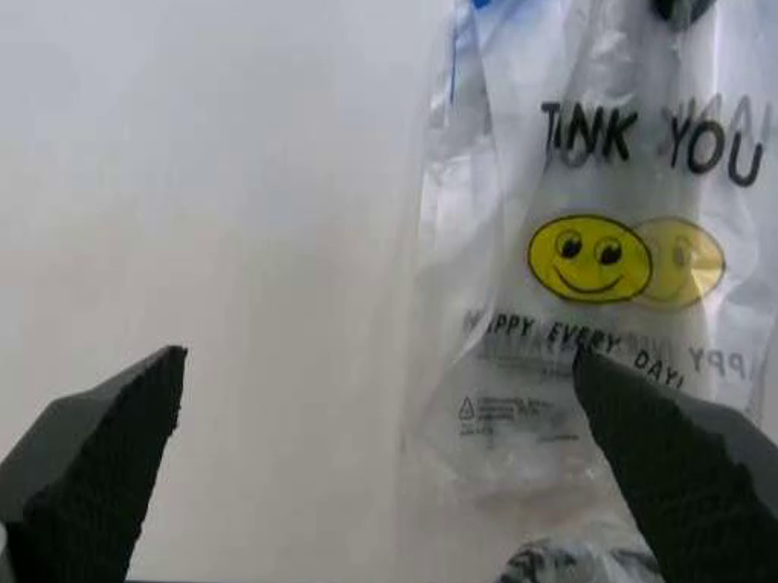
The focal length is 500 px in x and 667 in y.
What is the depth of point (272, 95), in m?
0.432
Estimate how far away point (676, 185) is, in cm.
39.9
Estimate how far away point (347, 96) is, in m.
0.433
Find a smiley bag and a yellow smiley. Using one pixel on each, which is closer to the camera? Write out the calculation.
Smiley bag: pixel (653, 119), depth ~ 40.8 cm
Yellow smiley: pixel (586, 257), depth ~ 44.9 cm
Depths: 40.8 < 44.9
Closer to the camera: smiley bag
